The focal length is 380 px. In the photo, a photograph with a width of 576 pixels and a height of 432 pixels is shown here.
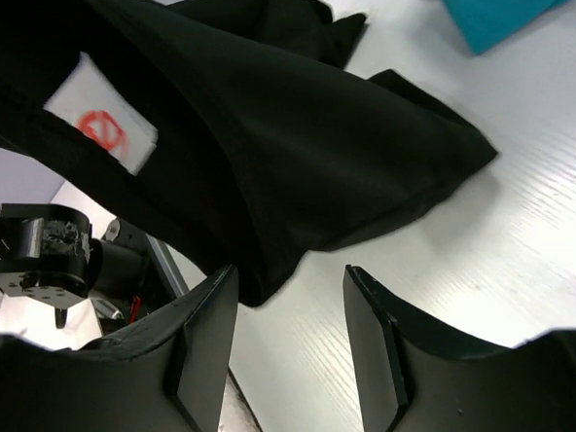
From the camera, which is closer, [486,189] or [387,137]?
[387,137]

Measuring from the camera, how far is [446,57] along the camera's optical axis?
0.313 metres

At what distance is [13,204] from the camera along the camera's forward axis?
1.107 ft

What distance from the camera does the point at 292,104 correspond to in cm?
16.6

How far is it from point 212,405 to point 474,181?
0.237 m

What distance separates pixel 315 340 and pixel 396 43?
269 millimetres

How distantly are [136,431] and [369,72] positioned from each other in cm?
35.0

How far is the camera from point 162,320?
9.1 cm

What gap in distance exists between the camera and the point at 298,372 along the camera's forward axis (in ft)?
0.980

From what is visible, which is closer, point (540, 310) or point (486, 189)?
point (540, 310)

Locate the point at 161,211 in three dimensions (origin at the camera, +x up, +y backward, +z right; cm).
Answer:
(0.2, -14.5, -4.8)

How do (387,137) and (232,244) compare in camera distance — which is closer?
(232,244)

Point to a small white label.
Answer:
(99,129)

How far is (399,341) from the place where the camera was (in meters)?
0.076

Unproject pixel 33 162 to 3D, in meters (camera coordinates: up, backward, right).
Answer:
(0.083, -0.587, -0.392)

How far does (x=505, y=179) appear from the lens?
0.258 metres

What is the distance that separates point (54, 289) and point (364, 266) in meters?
0.272

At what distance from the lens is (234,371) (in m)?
0.333
